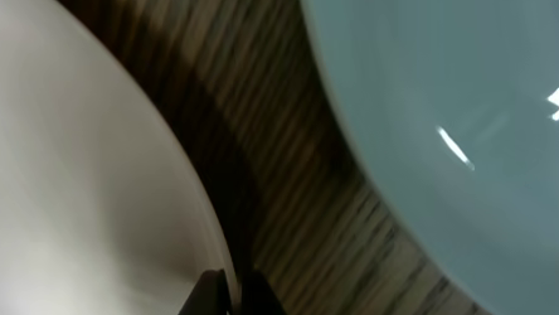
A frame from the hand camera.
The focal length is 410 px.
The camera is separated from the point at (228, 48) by 82 millimetres.
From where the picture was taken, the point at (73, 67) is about 82 millimetres away.
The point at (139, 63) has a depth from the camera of 84 millimetres.
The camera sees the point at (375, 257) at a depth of 100 millimetres.
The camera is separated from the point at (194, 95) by 86 millimetres.
